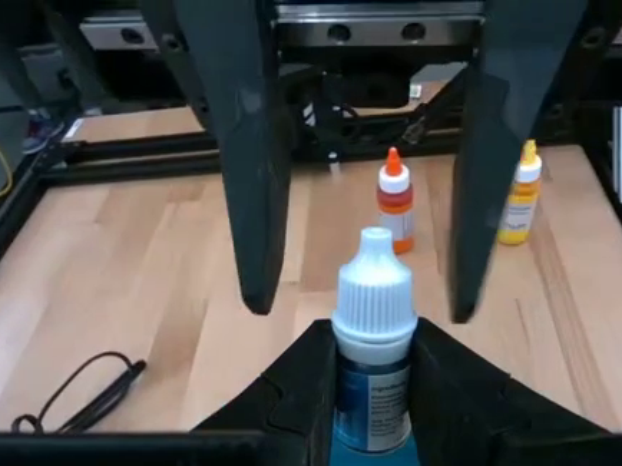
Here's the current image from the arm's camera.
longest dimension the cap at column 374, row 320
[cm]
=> Best guess, 2.3 cm.
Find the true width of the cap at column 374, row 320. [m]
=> Around 0.015 m across.
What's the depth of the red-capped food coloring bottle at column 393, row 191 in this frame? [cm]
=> The camera is 42.9 cm from the red-capped food coloring bottle at column 393, row 191.
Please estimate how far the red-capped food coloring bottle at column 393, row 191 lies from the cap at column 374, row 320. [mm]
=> Estimated: 349 mm.
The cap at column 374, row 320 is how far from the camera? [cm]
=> Its depth is about 9.2 cm.
